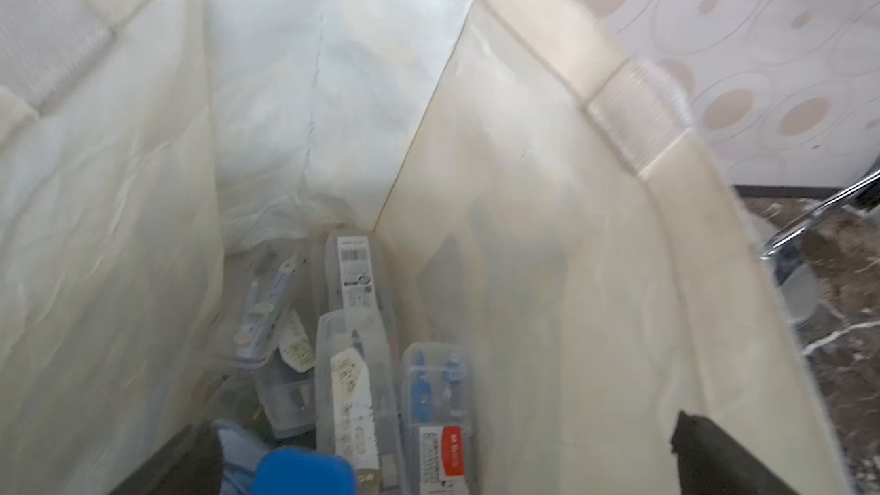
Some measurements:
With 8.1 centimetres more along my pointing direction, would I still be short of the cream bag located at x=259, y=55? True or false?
true
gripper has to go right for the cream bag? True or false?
false
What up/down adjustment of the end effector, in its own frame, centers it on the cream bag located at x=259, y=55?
up: 3.7 centimetres
